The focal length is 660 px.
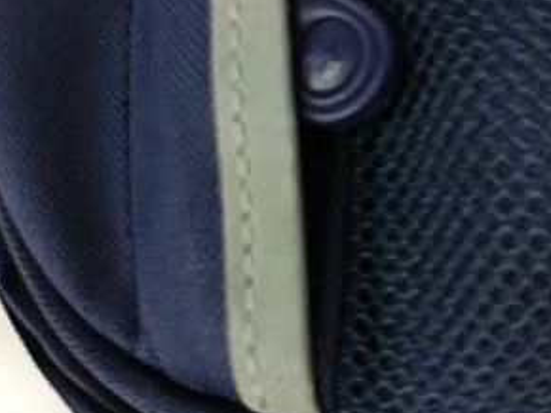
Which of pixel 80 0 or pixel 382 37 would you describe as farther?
pixel 80 0

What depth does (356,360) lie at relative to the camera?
0.07 meters

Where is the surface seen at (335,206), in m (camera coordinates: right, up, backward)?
(0.006, 0.000, -0.066)

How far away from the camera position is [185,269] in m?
0.07

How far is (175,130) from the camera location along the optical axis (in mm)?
75

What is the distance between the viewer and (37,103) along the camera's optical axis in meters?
0.09

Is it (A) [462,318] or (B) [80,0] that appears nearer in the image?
(A) [462,318]

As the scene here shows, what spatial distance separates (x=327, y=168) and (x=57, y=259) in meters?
0.04

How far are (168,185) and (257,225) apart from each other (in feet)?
0.05

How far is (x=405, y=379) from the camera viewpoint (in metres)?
0.06

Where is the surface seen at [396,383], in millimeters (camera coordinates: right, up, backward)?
(12, -18, -63)

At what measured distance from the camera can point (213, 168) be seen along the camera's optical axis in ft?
0.23

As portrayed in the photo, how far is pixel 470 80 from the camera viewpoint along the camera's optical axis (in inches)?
2.37

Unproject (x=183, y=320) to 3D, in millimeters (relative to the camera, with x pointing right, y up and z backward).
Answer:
(-11, -13, -75)

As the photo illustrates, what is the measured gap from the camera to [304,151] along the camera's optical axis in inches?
2.65

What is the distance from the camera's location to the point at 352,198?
0.07 m

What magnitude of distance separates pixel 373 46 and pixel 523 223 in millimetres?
23

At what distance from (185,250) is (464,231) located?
0.104 ft

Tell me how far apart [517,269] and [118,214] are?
51 millimetres

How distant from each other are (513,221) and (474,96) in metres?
0.01
